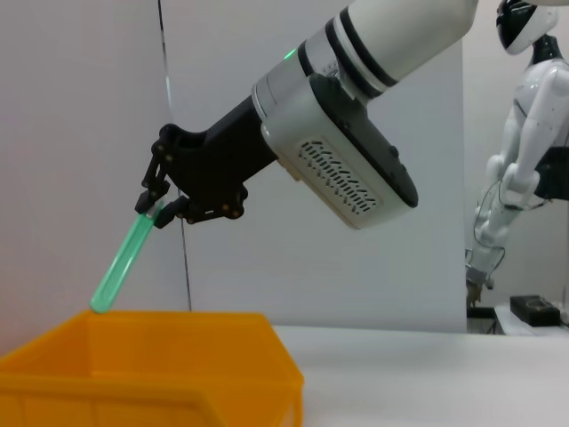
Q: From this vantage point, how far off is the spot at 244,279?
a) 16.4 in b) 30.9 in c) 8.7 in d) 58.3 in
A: b)
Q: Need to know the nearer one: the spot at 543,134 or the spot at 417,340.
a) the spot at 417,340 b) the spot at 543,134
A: a)
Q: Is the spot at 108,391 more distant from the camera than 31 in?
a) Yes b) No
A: b)
